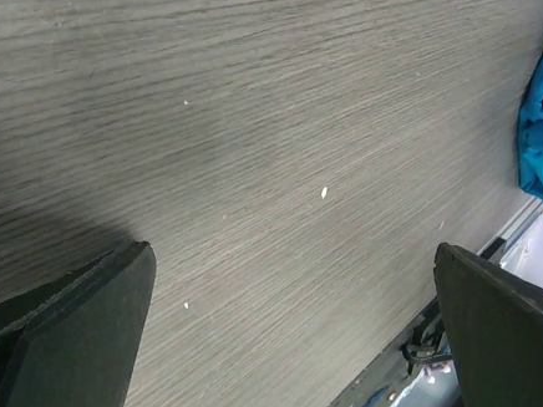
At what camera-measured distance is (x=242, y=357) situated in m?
0.231

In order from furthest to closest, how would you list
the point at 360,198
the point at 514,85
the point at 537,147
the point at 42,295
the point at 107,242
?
1. the point at 537,147
2. the point at 514,85
3. the point at 360,198
4. the point at 107,242
5. the point at 42,295

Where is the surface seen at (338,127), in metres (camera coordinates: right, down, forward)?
(0.029, -0.033, 0.210)

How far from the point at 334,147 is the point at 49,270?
0.126 meters

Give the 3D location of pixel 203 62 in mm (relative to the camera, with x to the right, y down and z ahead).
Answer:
(-20, -41, 144)

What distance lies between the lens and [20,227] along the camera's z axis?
124mm

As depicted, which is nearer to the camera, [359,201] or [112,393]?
[112,393]

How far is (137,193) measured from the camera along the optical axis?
0.146 metres

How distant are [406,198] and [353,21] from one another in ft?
0.466

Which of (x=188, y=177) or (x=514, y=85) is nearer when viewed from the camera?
(x=188, y=177)

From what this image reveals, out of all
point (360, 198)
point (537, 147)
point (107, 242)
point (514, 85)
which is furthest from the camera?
point (537, 147)

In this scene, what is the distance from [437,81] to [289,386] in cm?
19.3

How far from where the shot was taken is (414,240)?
13.45 inches

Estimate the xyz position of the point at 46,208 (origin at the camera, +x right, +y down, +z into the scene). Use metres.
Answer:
(-0.057, 0.001, 0.127)

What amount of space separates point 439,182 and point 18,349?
0.977 ft

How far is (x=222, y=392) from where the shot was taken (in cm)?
23.0

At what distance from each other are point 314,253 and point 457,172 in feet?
0.550

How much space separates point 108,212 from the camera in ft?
0.465

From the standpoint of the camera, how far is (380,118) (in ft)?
0.772

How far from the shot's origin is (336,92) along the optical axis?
7.83 inches

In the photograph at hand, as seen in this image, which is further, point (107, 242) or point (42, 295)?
point (107, 242)

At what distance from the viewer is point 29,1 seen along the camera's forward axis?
0.342 feet

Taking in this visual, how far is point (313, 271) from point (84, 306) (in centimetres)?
15.7
